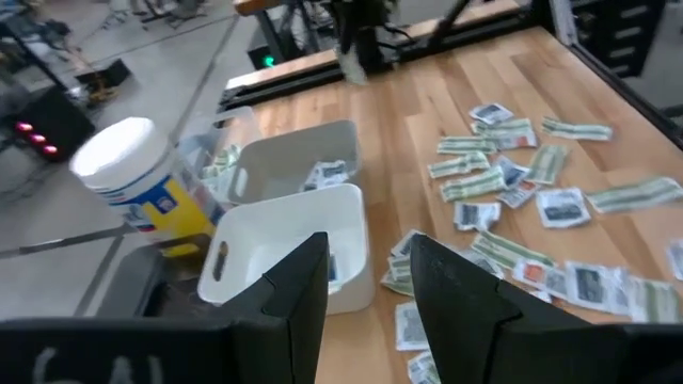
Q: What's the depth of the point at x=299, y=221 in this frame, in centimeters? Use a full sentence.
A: Relative to the camera, the point at x=299, y=221 sits at a depth of 47.5 centimeters.
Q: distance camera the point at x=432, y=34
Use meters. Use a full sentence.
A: Along the camera's viewing axis, the point at x=432, y=34 is 0.732 meters out.
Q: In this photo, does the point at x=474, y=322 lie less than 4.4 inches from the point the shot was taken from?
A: yes
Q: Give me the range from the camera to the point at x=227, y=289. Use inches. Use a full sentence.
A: Relative to the camera, the point at x=227, y=289 sits at a depth of 17.0 inches.
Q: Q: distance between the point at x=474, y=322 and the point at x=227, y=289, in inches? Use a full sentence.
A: The Euclidean distance from the point at x=474, y=322 to the point at x=227, y=289 measures 16.2 inches.
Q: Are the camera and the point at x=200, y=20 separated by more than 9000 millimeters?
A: no
